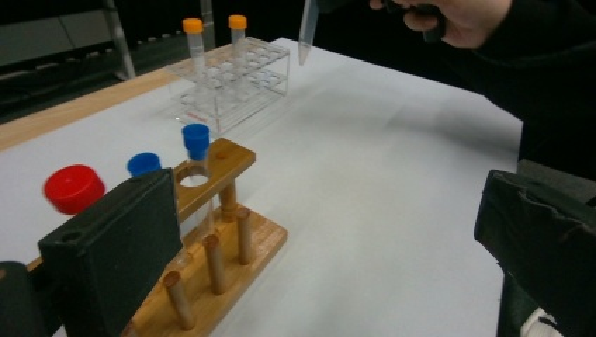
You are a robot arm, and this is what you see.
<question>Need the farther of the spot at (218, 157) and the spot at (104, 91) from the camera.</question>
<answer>the spot at (104, 91)</answer>
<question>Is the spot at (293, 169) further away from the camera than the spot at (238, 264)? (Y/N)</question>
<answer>Y</answer>
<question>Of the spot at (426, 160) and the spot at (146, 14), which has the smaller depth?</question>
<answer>the spot at (426, 160)</answer>
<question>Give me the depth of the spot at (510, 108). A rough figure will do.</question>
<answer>0.37m</answer>
